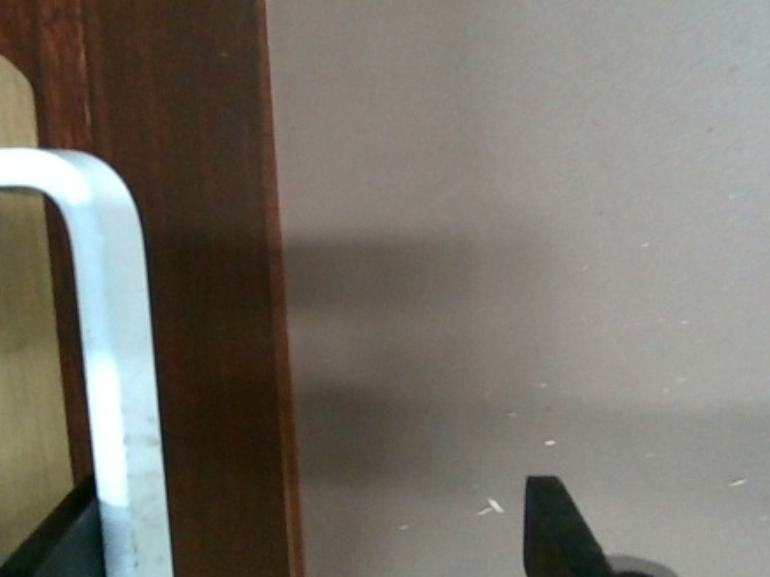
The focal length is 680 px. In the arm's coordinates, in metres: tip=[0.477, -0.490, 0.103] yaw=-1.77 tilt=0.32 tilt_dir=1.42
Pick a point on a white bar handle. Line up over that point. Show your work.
White bar handle: at (90, 194)
Spot straight below the gripper: (433, 379)
Error right in the picture ≈ -0.028 m
Error up in the picture ≈ 0.078 m
Picture right, in the arm's axes = (cos(yaw), sin(yaw)) = (cos(-1.77), sin(-1.77)) = (-0.198, -0.980)
Picture up, in the arm's axes = (-sin(yaw), cos(yaw)) = (0.980, -0.198)
Move = error right × picture right + error up × picture up = -0.028 × (-0.198, -0.980) + 0.078 × (0.980, -0.198) = (0.082, 0.012) m
Goal = tip + move = (0.477, -0.490) + (0.082, 0.012) = (0.559, -0.478) m
Length of the move = √(0.082² + 0.012²) = 0.083 m
Already lined up (within 0.02 m)? 0.083 ≥ 0.02, so no
